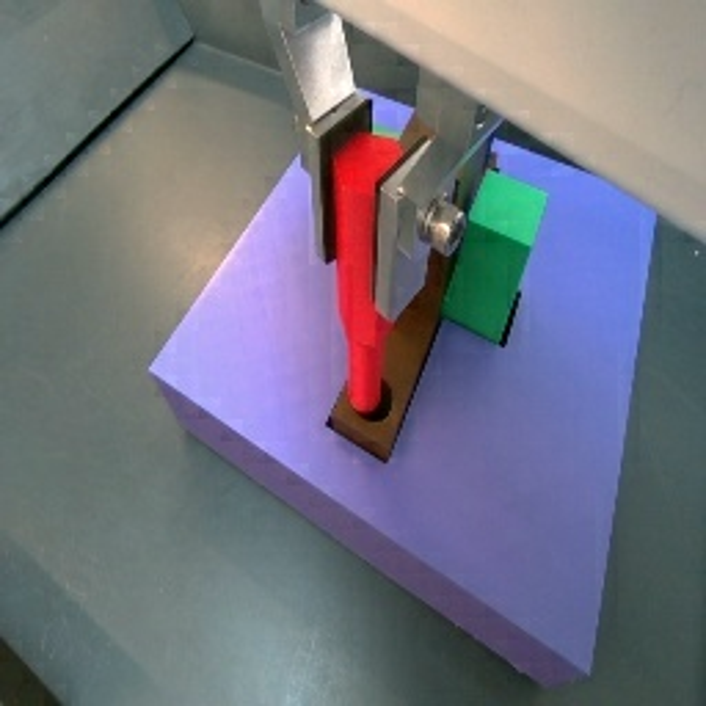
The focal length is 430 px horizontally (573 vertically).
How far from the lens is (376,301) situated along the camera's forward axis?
0.149 metres

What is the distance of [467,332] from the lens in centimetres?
23.6

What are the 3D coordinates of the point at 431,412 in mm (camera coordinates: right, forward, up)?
(43, 216, -22)

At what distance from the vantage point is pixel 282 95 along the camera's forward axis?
430 mm

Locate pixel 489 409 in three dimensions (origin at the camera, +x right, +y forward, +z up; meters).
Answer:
(0.073, 0.216, -0.021)

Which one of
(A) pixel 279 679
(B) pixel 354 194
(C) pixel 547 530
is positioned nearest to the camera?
(B) pixel 354 194

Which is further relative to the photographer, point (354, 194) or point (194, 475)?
point (194, 475)

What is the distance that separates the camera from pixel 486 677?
0.212 m

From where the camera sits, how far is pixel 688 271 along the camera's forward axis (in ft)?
1.049

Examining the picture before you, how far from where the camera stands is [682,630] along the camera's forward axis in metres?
0.219

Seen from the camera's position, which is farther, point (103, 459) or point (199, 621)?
point (103, 459)

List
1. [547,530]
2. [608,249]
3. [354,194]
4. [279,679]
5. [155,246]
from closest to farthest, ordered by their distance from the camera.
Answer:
[354,194] < [547,530] < [279,679] < [608,249] < [155,246]

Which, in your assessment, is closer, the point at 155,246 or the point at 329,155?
the point at 329,155

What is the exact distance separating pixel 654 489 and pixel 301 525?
20.7 centimetres

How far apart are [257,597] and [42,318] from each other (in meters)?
0.231

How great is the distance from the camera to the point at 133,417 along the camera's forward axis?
28.0cm

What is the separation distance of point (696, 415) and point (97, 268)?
43.0cm

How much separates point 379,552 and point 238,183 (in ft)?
0.888

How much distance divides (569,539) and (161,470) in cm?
22.5

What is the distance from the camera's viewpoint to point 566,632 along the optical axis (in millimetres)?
172

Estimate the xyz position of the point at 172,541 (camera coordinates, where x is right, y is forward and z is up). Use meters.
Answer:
(-0.099, 0.245, -0.081)

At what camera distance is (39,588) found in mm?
236
